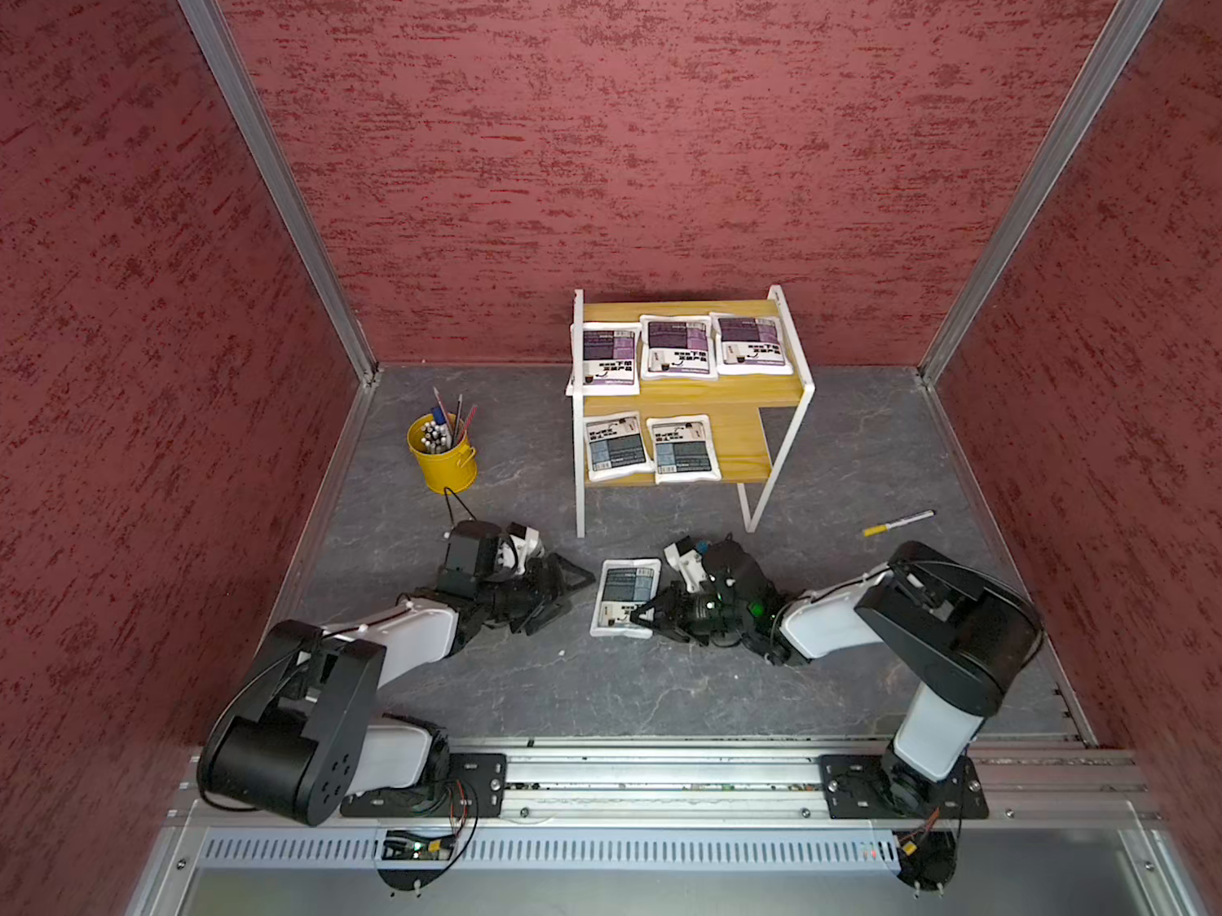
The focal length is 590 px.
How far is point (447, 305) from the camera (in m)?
1.154
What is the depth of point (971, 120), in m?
0.882
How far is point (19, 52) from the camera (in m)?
0.544
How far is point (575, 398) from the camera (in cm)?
71.5
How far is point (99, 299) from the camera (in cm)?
63.1
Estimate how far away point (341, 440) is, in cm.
117.6
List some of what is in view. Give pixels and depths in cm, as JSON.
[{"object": "purple coffee bag", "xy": [611, 349], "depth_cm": 77.0}, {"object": "pens in bucket", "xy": [444, 430], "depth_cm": 100.0}]
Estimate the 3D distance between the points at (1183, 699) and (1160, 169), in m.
0.654
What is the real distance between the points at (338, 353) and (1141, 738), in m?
1.423
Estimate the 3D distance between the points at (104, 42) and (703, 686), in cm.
105.2
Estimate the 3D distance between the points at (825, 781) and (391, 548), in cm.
71.6
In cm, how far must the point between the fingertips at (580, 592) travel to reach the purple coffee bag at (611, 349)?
36.7
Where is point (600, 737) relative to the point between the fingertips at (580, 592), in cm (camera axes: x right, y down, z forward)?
3.2, 17.5, -7.6
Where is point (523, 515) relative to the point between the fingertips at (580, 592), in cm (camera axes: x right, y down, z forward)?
-10.8, -9.2, 13.9
